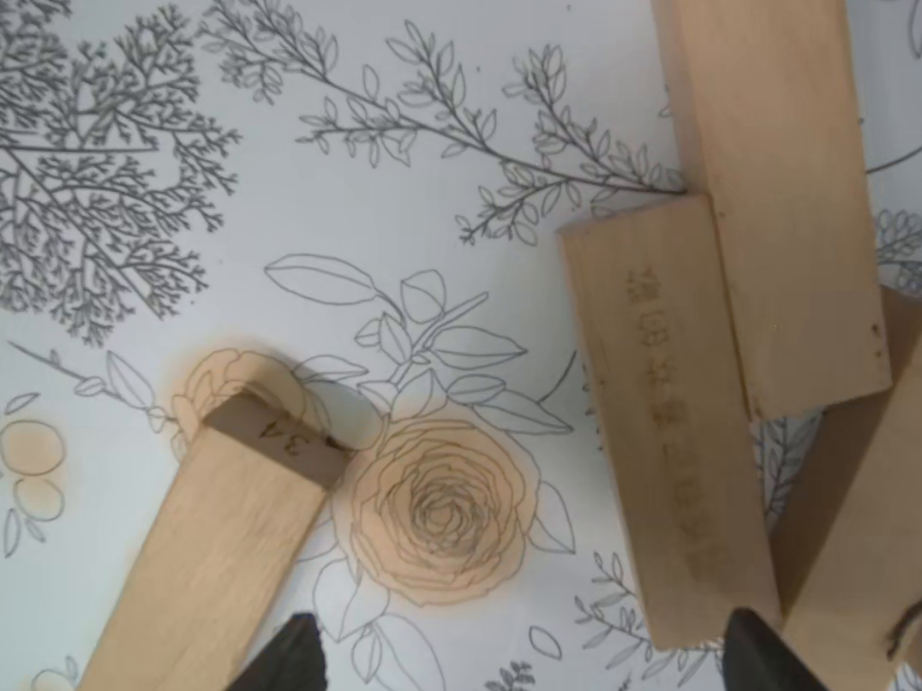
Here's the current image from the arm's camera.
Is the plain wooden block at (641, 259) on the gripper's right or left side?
Right
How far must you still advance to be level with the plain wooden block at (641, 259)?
2.8 centimeters
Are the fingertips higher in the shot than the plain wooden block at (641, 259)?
No
